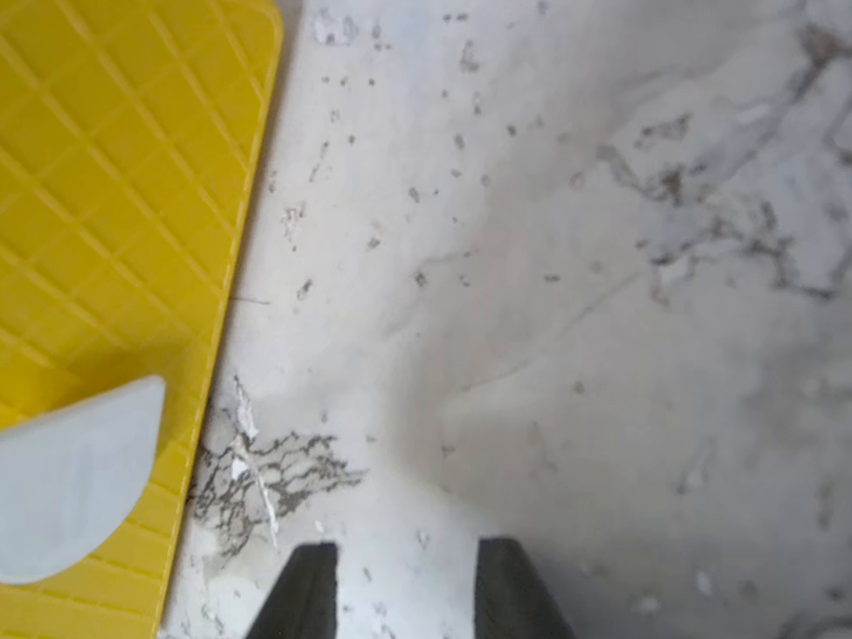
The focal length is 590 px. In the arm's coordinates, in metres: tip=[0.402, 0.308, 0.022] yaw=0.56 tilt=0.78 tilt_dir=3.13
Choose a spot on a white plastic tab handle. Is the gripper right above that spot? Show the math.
White plastic tab handle: pixel (64, 471)
Going straight down, the gripper lands at: (442, 545)
Gap right in the image ≈ -0.057 m
Gap up in the image ≈ 0.010 m
Image right, in the arm's axes = (cos(yaw), sin(yaw)) = (cos(0.56), sin(0.56)) = (0.847, 0.531)
Image up, in the arm's axes = (-sin(yaw), cos(yaw)) = (-0.531, 0.847)
Move = gap right × image right + gap up × image up = -0.057 × (0.847, 0.531) + 0.010 × (-0.531, 0.847) = (-0.054, -0.022) m
Target = tip + move = (0.402, 0.308) + (-0.054, -0.022) = (0.348, 0.286) m
Distance to move = √((-0.054)² + (-0.022)²) = 0.058 m
Lined up (within 0.02 m)? 0.058 ≥ 0.02, so no
